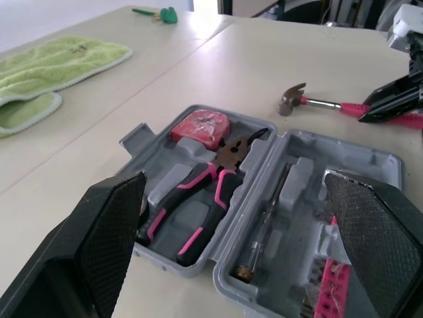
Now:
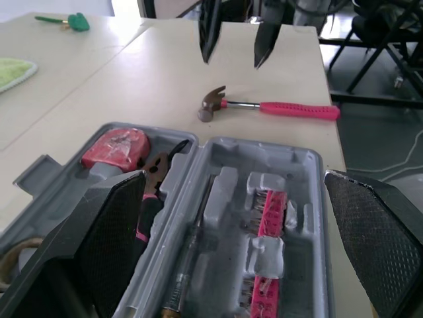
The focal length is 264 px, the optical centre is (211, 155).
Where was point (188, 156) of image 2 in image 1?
[267, 143]
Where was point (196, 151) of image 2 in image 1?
[275, 139]
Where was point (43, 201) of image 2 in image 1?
[139, 161]
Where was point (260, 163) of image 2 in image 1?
[336, 160]
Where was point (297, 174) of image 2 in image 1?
[374, 176]
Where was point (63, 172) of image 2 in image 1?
[155, 141]
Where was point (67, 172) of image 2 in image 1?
[158, 141]
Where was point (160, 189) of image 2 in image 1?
[240, 167]
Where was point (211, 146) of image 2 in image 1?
[289, 137]
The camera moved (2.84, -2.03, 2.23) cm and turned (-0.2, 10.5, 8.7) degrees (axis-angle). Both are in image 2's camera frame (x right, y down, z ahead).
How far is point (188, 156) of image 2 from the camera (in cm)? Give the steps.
Same point in image 1: (267, 143)
Lens distortion: small
Corrected for the turn = (267, 143) rotated by (0.2, -10.5, -8.7) degrees = (216, 138)
Shift in x = 216 − 188 = 28 px
Pixels from centre = 216 − 211 = 5 px
Depth = (focal length × move right − pixels from centre × move ahead) ÷ shift = (264 × 2.84 − 5 × 2.23) ÷ 28 = (749.76 − 11.15) ÷ 28 = 738.61 ÷ 28 = 26.4 cm
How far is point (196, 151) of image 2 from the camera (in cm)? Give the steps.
Same point in image 1: (275, 139)
Lens distortion: small
Corrected for the turn = (275, 139) rotated by (0.2, -10.5, -8.7) degrees = (222, 133)
Shift in x = 222 − 196 = 26 px
Pixels from centre = 222 − 211 = 11 px
Depth = (focal length × move right − pixels from centre × move ahead) ÷ shift = (264 × 2.84 − 11 × 2.23) ÷ 26 = (749.76 − 24.53) ÷ 26 = 725.23 ÷ 26 = 27.9 cm
